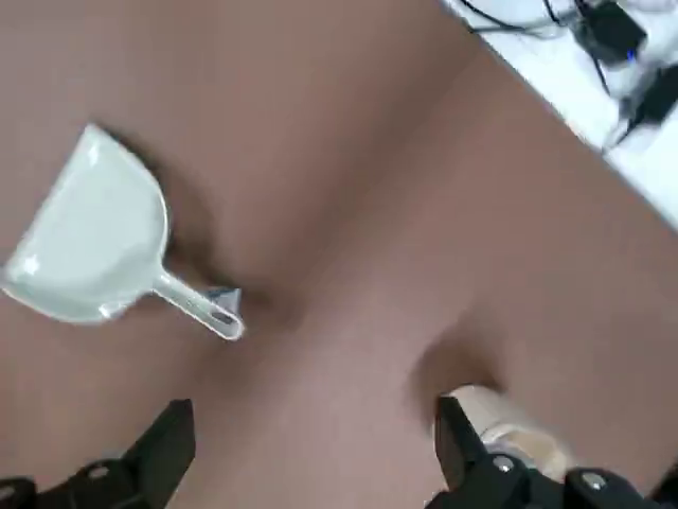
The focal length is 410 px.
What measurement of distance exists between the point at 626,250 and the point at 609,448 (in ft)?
1.10

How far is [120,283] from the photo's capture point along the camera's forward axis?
0.55 m

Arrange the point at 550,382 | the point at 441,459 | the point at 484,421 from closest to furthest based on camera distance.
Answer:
the point at 441,459 < the point at 484,421 < the point at 550,382

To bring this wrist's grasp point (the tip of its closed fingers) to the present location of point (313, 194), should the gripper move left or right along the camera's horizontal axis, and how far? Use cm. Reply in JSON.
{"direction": "left", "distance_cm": 2.9}

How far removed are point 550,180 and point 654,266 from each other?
0.23 meters

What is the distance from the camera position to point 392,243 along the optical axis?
0.59 meters

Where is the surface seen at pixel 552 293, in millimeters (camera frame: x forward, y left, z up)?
(629, -327, -57)

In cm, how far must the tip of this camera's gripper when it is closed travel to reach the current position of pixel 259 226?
42.7

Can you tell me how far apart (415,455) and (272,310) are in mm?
324

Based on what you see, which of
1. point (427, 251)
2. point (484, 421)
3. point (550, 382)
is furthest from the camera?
point (550, 382)

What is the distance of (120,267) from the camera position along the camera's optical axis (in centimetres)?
54.3

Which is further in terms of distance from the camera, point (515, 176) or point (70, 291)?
point (515, 176)

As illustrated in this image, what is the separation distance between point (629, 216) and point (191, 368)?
2.279ft

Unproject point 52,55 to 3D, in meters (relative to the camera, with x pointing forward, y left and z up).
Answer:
(0.497, 0.351, 0.245)

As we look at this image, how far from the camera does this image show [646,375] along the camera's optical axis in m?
0.67

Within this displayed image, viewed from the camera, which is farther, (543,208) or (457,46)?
(543,208)

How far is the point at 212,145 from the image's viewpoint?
0.54 m

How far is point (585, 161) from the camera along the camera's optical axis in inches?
23.88

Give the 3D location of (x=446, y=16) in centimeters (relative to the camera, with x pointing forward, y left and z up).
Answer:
(55.2, -14.4, 32.5)

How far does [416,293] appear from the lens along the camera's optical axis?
602 mm

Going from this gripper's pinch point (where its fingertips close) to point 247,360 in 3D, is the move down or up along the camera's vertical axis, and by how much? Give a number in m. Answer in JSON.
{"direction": "down", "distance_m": 0.093}

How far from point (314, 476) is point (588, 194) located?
59.7 centimetres

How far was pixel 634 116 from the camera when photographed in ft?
1.95

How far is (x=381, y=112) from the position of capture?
55.8 cm

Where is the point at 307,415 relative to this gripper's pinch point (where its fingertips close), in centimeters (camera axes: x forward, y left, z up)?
(45.2, 4.0, -18.1)

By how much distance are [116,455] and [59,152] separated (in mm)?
421
